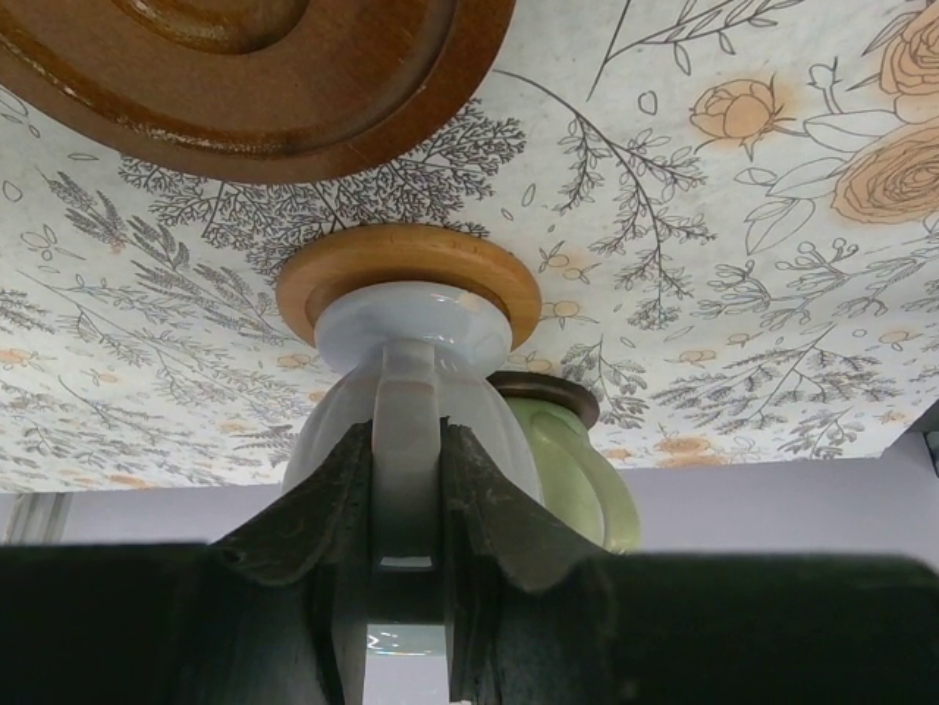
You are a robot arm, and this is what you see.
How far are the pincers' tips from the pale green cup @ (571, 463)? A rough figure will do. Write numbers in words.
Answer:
Ten centimetres
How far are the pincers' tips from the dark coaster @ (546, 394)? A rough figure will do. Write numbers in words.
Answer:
Fourteen centimetres
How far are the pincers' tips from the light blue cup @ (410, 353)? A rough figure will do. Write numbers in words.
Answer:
Four centimetres
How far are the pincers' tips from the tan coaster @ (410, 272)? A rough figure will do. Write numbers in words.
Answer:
Six centimetres
